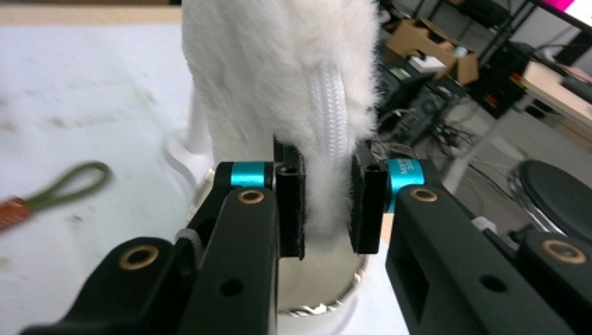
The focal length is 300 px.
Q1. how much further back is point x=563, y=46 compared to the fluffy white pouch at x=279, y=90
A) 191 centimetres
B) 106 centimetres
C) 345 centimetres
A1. B

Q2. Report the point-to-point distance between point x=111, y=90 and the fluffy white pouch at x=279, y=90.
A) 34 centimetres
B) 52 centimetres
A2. A

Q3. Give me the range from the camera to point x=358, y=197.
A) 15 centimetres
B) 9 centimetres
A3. B

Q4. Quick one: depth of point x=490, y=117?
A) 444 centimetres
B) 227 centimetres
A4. B

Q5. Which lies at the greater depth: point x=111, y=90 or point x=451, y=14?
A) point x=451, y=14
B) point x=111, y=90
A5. A

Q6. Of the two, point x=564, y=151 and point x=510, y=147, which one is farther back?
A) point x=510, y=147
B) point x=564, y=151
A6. A

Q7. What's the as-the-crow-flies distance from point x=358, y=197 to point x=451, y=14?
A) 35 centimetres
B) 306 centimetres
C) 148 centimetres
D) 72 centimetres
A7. B

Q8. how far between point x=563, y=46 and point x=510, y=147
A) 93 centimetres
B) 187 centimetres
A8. A

